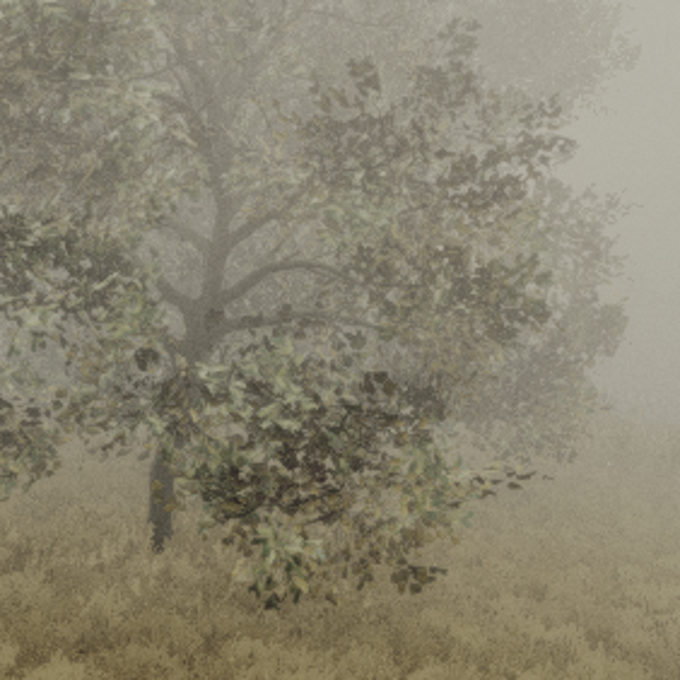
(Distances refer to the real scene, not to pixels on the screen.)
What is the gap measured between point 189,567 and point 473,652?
430 cm

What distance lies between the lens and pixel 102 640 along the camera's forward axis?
1045cm

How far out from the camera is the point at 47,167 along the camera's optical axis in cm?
1034

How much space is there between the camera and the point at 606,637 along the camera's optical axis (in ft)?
36.6

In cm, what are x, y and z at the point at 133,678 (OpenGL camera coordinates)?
(-203, -342, -932)

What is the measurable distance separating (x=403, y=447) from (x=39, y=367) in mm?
18810

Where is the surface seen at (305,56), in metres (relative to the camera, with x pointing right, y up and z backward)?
(-0.71, 6.02, -15.83)

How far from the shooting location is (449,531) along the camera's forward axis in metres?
9.76

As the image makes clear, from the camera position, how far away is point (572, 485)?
69.5ft

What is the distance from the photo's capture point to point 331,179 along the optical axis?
40.3ft

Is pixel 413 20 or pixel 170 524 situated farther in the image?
pixel 413 20

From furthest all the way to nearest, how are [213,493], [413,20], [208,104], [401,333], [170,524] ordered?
[413,20]
[170,524]
[208,104]
[401,333]
[213,493]

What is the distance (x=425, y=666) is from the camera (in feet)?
32.6

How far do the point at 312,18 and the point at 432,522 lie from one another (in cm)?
1201

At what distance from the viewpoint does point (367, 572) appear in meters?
10.1

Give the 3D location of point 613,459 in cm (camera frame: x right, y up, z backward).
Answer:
(905, -380, -2515)

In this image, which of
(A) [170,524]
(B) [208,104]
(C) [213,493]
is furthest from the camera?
(A) [170,524]

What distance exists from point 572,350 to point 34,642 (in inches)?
582

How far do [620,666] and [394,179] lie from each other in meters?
6.46

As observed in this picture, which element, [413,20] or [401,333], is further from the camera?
[413,20]

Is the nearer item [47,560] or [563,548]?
[47,560]

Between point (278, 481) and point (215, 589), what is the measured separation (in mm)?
2936

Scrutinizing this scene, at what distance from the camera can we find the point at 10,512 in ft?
52.7
